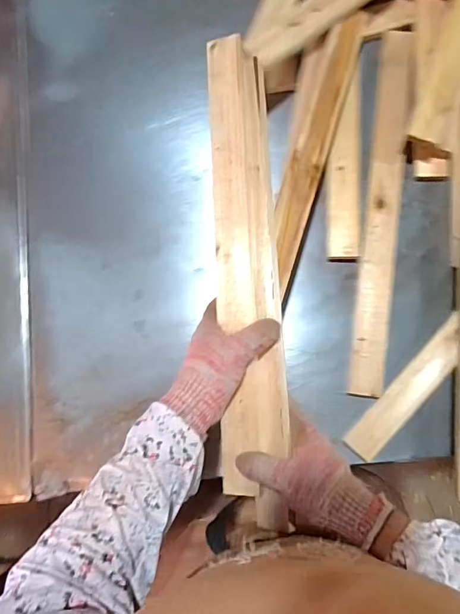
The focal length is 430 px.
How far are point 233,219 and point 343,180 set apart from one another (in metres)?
0.20

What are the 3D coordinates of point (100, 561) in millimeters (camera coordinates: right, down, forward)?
(-102, 201, 342)

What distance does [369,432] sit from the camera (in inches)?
20.99

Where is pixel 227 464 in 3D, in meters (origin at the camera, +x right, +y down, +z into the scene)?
(-0.002, 0.160, 0.438)

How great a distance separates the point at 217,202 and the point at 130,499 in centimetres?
30.4

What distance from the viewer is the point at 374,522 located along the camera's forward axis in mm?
386

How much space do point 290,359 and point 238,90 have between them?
0.33 m

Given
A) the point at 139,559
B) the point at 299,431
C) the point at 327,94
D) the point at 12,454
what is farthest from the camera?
the point at 12,454

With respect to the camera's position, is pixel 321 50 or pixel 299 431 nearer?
pixel 299 431

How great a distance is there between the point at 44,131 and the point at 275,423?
20.24 inches

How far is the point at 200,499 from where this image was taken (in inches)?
24.66

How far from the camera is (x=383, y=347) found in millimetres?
542

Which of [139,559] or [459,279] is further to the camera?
[459,279]

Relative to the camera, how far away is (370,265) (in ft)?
1.82

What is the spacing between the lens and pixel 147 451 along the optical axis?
0.39m

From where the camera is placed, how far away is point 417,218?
0.59 m

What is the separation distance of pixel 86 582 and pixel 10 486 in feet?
1.02

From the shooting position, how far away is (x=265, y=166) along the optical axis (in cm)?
46.9

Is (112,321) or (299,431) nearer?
(299,431)

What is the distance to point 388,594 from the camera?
0.673 feet

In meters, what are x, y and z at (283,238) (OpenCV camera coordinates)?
(0.062, -0.079, 0.497)

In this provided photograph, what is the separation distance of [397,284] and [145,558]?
1.424 ft

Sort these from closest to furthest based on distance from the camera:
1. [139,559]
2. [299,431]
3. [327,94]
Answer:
[139,559] < [299,431] < [327,94]
